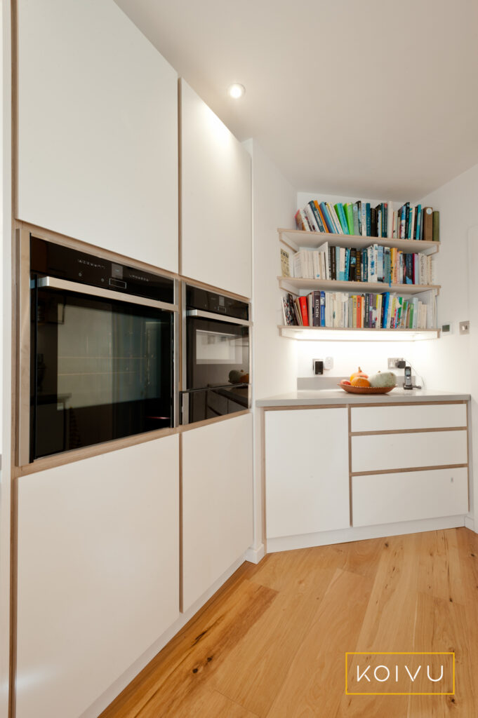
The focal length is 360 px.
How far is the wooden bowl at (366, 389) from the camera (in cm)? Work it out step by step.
Opposite edges: (339, 385), (392, 389)
Physical span ≈ 35.7 cm
Span in the image = √((392 - 339)² + (389 - 385)²) = 53 px
Depth = focal length × physical span / span in the image = 360 × 35.7 / 53 = 242.5 cm
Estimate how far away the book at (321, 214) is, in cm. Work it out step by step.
Opposite edges: (315, 200), (328, 232)
Physical span ≈ 25.0 cm
Span in the image = √((328 - 315)² + (232 - 200)²) = 35 px
Depth = focal length × physical span / span in the image = 360 × 25.0 / 35 = 257.1 cm
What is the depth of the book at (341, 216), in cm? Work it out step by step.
Opposite edges: (339, 202), (344, 234)
Physical span ≈ 22.8 cm
Span in the image = √((344 - 339)² + (234 - 202)²) = 32 px
Depth = focal length × physical span / span in the image = 360 × 22.8 / 32 = 256.5 cm
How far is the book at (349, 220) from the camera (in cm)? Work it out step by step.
Opposite edges: (348, 203), (349, 234)
Physical span ≈ 22.6 cm
Span in the image = √((349 - 348)² + (234 - 203)²) = 31 px
Depth = focal length × physical span / span in the image = 360 × 22.6 / 31 = 262.5 cm
